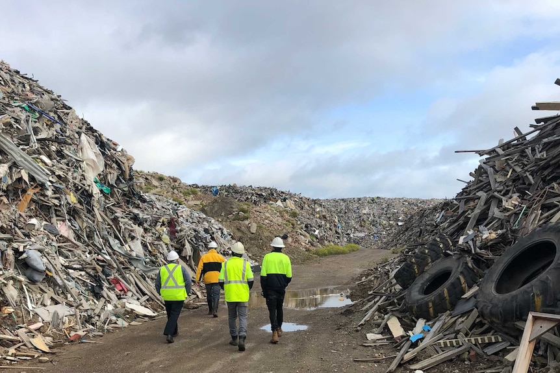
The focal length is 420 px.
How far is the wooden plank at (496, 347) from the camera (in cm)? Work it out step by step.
Opposite edges: (484, 352), (509, 341)
Real size: about 36.7 cm
Apparent size = sqrt((509 - 484)^2 + (352 - 341)^2) = 27 px
Distance from the camera = focal length * real size / apparent size = 420 * 36.7 / 27 = 570.9 cm
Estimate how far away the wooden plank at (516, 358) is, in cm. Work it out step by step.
Opposite edges: (524, 348), (524, 372)
Real size: about 31.0 cm
Apparent size = 372 - 348 = 24 px
Distance from the camera = focal length * real size / apparent size = 420 * 31.0 / 24 = 542.5 cm
